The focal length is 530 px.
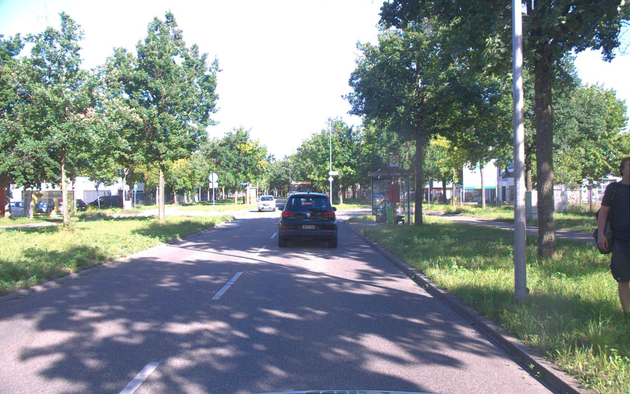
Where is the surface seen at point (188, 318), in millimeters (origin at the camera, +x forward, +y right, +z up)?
(6694, -1669, -1507)

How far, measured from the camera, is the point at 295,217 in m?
15.4

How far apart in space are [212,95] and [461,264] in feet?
72.3

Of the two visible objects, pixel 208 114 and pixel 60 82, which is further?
pixel 208 114

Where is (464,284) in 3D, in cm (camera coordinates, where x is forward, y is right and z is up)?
(809, 220, -132)

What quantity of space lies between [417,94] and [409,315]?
1663cm

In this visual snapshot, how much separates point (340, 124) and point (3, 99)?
1446 inches

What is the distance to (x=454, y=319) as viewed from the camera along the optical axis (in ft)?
22.1

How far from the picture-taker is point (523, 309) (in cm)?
623

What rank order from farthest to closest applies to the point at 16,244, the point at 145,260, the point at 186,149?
1. the point at 186,149
2. the point at 16,244
3. the point at 145,260

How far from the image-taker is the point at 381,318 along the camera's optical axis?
266 inches

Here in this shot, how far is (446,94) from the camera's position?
64.8 feet

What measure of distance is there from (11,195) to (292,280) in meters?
31.3

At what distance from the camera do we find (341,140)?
201 ft

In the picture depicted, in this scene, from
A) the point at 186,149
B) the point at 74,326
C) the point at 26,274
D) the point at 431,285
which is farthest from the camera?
the point at 186,149

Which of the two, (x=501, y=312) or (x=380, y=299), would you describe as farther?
(x=380, y=299)

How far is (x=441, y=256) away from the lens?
37.6 feet

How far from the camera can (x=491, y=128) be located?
1986 centimetres

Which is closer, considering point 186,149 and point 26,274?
point 26,274

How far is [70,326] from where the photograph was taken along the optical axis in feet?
21.5

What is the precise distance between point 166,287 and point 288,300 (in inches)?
97.5

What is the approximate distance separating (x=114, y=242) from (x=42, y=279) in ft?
21.7

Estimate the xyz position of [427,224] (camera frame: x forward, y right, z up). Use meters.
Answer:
(22.61, 4.56, -1.25)
